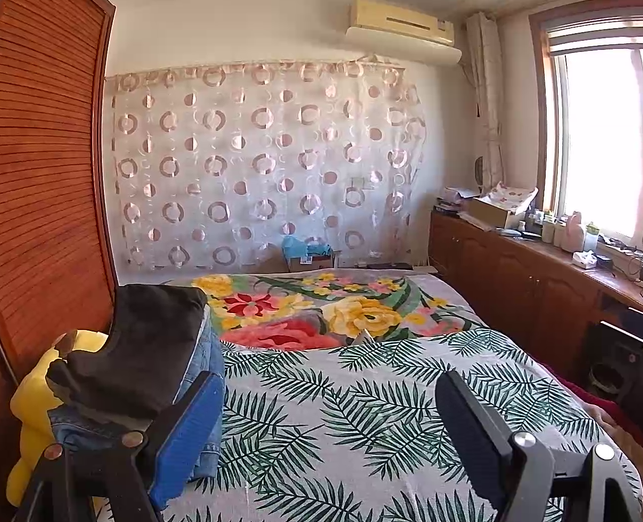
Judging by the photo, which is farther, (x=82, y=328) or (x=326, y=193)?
(x=326, y=193)

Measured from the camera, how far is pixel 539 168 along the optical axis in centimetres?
163.0

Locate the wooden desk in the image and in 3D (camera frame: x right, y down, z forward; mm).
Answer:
(588, 274), at (1200, 17, 1030)

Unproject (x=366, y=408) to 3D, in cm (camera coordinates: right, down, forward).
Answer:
(5.9, 19.0, 37.1)

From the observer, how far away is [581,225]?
4.125ft

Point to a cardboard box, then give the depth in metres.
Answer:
[495, 208], 1.712 metres

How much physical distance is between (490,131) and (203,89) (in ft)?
6.492

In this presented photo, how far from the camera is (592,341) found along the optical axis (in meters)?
0.998

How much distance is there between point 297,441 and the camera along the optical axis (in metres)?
0.319

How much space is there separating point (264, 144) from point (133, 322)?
5.921 feet

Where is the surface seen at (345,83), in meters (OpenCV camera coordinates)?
(0.154, -1.230, 1.907)

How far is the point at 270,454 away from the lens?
0.297 meters

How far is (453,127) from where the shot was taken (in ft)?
7.010

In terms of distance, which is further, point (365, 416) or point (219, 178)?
point (219, 178)

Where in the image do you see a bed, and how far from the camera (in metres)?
(336,410), 0.369 metres

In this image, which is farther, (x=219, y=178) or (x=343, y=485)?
(x=219, y=178)

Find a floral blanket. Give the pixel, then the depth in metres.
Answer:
(326, 310), 1.204 metres

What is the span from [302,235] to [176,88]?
1.377m

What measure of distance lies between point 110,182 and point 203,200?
2.368 ft

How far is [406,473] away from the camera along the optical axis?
0.885 ft

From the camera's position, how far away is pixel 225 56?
1724mm
